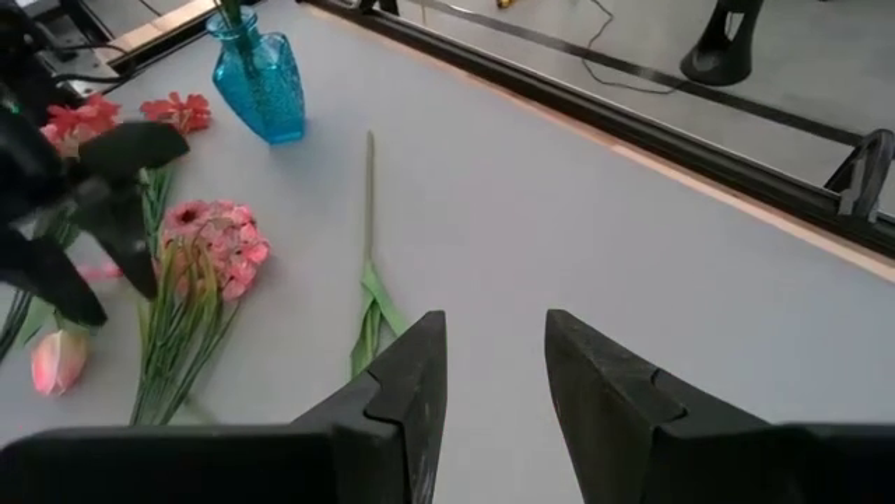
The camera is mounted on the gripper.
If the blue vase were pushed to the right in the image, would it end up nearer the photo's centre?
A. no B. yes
B. yes
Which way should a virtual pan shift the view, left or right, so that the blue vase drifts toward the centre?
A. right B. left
B. left
